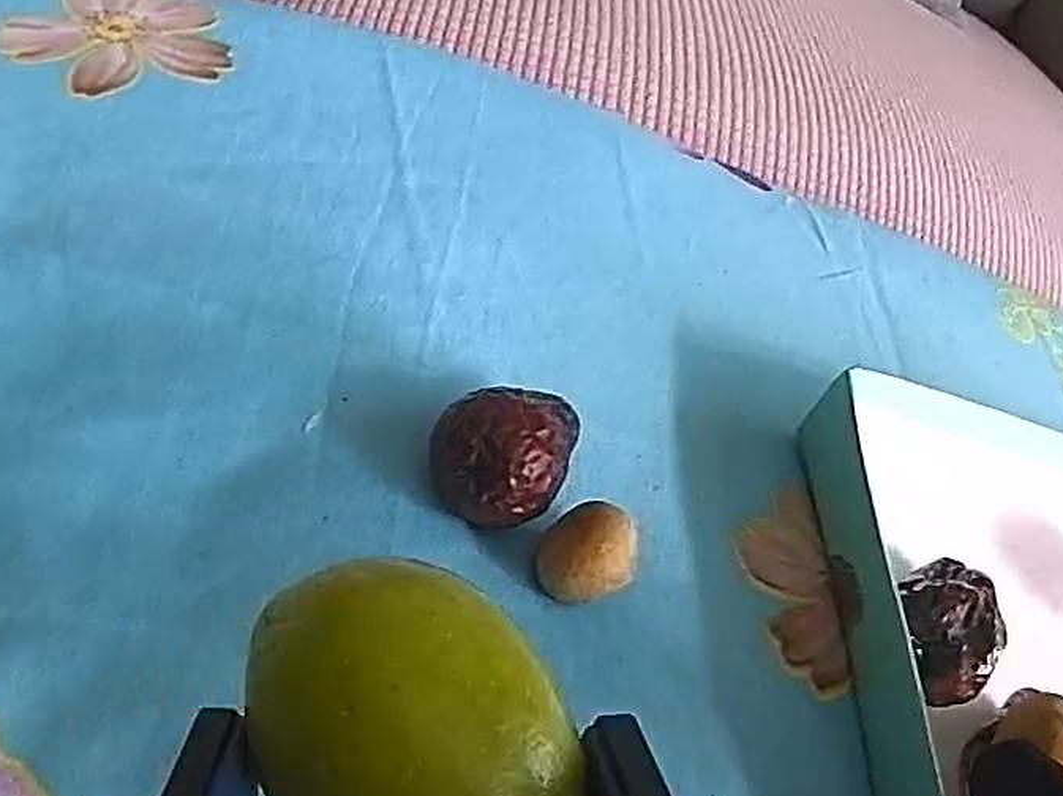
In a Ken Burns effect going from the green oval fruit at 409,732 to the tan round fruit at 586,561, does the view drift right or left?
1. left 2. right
2. right
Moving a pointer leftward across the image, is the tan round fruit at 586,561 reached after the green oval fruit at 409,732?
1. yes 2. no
2. no
